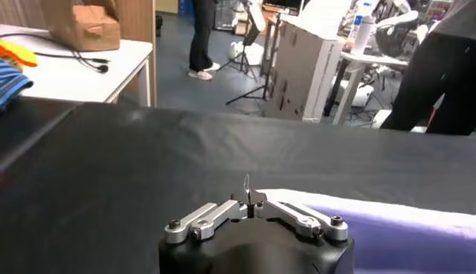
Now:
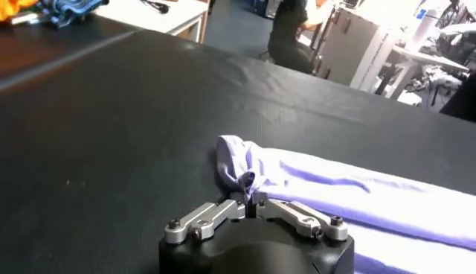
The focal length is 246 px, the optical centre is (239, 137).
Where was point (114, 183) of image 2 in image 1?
[72, 253]
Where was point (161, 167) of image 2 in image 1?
[125, 224]
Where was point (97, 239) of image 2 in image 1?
out of view
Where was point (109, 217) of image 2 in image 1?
out of view
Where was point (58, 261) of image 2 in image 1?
out of view
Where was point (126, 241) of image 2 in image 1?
out of view
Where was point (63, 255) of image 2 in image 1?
out of view
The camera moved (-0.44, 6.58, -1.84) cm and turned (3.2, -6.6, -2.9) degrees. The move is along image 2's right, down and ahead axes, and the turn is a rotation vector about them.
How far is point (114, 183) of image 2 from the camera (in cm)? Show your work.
Same point in image 1: (72, 253)
Lens distortion: small
Without the rotation = (72, 253) rotated by (-3.2, 6.6, 2.9) degrees = (101, 254)
Shift in y = 254 - 183 = 71 px
Pixels from centre = 254 - 137 = 117 px
Depth = (focal length * move down - pixels from centre * move ahead) / shift = (246 * 6.58 - 117 * (-1.84)) / 71 = (1618.68 - (-215.28)) / 71 = 1833.96 / 71 = 25.8 cm
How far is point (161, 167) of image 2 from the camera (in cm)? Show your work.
Same point in image 1: (125, 224)
Lens distortion: small
Without the rotation = (125, 224) rotated by (-3.2, 6.6, 2.9) degrees = (151, 230)
Shift in y = 230 - 167 = 63 px
Pixels from centre = 230 - 137 = 93 px
Depth = (focal length * move down - pixels from centre * move ahead) / shift = (246 * 6.58 - 93 * (-1.84)) / 63 = (1618.68 - (-171.12)) / 63 = 1789.8 / 63 = 28.4 cm
